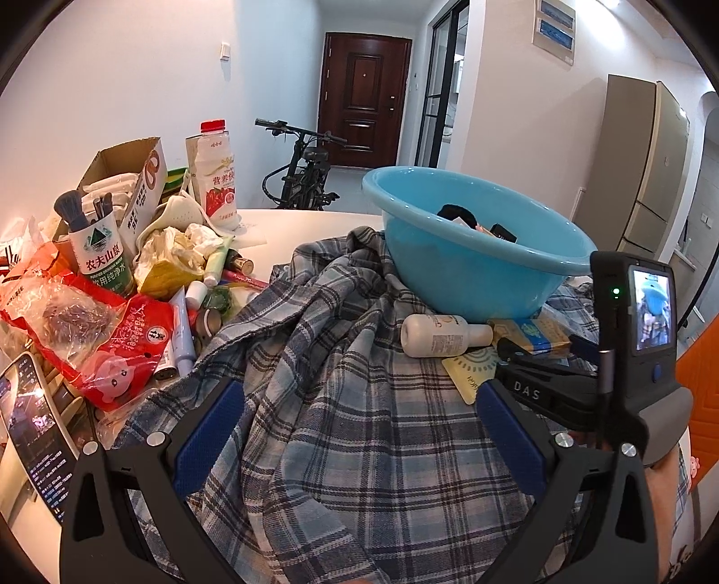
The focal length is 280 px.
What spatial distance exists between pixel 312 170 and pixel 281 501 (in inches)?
71.93

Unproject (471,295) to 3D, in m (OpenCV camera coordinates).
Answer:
(0.107, -0.004, 0.246)

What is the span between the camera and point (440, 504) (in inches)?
5.64

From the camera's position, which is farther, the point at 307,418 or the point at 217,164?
the point at 217,164

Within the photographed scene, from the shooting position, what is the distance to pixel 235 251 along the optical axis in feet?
1.12

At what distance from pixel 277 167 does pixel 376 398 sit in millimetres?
2229

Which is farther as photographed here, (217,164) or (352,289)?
(217,164)

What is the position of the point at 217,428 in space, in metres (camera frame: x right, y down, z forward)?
(-0.049, 0.045, 0.080)

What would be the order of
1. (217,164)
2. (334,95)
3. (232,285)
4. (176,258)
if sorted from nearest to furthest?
1. (176,258)
2. (232,285)
3. (217,164)
4. (334,95)

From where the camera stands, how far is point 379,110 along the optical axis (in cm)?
317.6

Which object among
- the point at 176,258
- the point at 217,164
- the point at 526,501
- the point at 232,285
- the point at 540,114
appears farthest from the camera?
the point at 540,114

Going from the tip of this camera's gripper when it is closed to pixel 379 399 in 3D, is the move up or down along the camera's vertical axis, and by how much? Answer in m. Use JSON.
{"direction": "down", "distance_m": 0.041}

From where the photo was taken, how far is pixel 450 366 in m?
0.24

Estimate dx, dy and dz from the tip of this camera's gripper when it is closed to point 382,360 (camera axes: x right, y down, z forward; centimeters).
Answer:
(2.1, 1.7, 10.3)

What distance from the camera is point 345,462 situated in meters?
0.16

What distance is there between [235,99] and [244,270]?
1333mm

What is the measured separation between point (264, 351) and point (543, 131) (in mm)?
1803

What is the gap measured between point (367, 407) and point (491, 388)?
119 mm

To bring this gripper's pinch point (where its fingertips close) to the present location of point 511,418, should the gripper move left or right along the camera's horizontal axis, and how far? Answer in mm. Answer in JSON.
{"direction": "right", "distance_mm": 52}

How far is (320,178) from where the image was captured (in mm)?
1789

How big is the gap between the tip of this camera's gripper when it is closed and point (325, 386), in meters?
0.06

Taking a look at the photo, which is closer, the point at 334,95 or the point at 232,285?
the point at 232,285

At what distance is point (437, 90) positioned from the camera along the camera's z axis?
1975mm

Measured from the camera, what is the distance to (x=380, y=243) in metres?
0.32

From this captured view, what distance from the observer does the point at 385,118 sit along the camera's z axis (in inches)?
128.10

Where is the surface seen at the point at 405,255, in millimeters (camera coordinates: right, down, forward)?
(48, -45, 275)

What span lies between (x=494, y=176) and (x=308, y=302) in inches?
62.00
